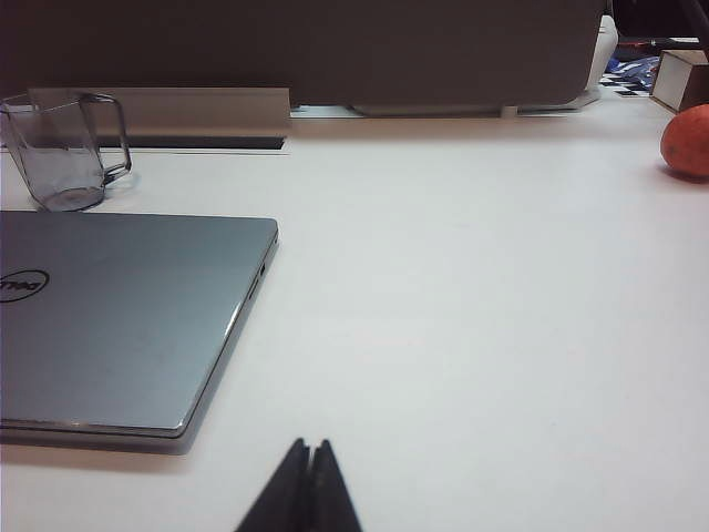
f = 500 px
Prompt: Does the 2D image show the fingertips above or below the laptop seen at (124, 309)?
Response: below

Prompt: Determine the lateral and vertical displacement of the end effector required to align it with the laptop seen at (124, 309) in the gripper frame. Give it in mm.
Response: left: 152, down: 119

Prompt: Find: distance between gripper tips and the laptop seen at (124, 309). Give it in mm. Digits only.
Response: 282

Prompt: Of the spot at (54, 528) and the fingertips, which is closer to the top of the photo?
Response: the fingertips

